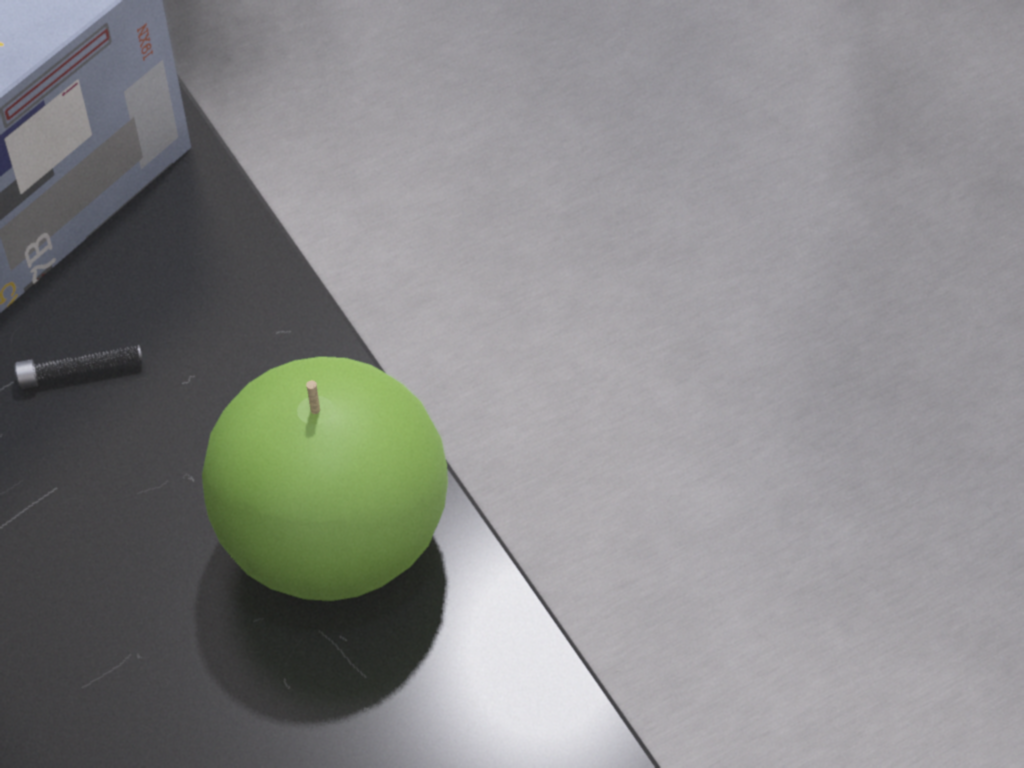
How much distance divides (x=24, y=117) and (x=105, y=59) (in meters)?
0.032

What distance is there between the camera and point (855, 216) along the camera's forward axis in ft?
5.846

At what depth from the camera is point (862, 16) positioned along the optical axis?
1931mm

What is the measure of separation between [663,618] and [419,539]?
3.350ft

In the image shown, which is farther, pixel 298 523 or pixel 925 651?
pixel 925 651

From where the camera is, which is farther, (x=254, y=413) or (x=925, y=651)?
(x=925, y=651)

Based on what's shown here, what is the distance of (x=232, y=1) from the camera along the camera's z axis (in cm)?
196.1

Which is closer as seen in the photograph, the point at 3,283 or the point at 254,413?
the point at 254,413

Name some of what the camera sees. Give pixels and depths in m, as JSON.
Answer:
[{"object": "bolt", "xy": [73, 365], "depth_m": 0.608}]

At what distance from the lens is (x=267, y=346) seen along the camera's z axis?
0.618 m

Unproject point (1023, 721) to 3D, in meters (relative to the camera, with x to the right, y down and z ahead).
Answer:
(0.354, 0.233, 1.488)

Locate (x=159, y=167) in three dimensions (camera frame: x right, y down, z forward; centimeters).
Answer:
(-10.8, -6.6, 65.8)

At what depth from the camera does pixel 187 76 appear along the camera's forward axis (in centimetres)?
190.1

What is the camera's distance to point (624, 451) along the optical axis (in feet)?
5.373

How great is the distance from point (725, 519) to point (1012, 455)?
0.227 meters

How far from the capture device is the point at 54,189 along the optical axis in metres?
0.620

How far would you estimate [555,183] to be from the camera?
1812mm

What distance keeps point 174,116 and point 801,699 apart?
0.952m
